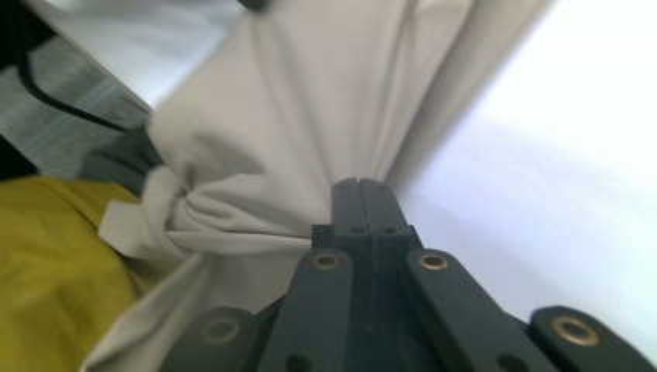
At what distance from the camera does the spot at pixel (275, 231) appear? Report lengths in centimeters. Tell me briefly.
Roughly 12.5 cm from the viewpoint.
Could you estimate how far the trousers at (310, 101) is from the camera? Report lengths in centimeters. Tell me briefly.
Looks like 14.5 cm.
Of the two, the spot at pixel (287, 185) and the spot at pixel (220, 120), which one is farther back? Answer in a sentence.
I'd go with the spot at pixel (220, 120).
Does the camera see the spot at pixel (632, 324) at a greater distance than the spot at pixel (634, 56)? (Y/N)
N
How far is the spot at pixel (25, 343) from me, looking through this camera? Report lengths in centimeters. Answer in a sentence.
I'd say 17.2 cm.
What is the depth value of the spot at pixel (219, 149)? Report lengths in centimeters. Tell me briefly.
Roughly 14.2 cm from the viewpoint.
